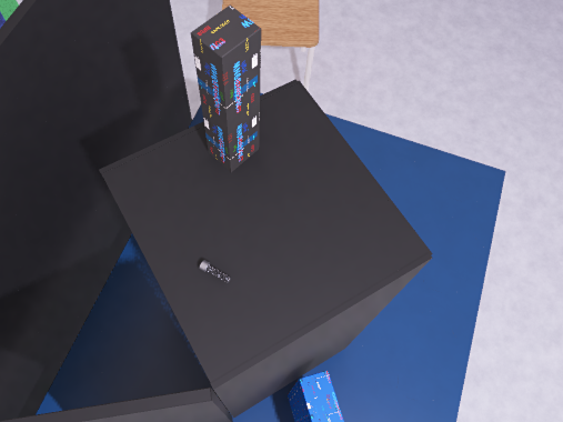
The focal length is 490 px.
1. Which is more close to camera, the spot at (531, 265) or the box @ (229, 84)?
the box @ (229, 84)
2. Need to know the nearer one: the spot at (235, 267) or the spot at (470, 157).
the spot at (235, 267)
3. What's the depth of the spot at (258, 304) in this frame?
about 1.9 ft
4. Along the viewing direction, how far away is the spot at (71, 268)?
about 4.1 ft
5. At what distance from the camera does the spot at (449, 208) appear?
about 4.4 ft
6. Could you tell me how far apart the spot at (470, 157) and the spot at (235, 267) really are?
about 7.2 ft
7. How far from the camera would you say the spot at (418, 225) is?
about 4.3 ft
